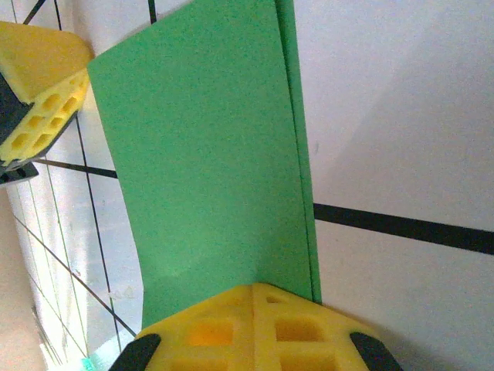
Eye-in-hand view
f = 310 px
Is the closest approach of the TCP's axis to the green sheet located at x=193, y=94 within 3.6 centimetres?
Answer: No.
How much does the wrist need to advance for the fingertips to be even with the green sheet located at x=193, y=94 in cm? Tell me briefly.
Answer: 1.6 centimetres in the pointing direction.
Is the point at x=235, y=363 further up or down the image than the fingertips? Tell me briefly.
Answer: The point at x=235, y=363 is further down in the image.
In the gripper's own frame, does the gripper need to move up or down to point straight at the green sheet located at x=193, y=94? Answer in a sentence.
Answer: Go up.
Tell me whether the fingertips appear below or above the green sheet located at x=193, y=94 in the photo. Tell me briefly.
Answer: The fingertips appear below the green sheet located at x=193, y=94 in the photo.
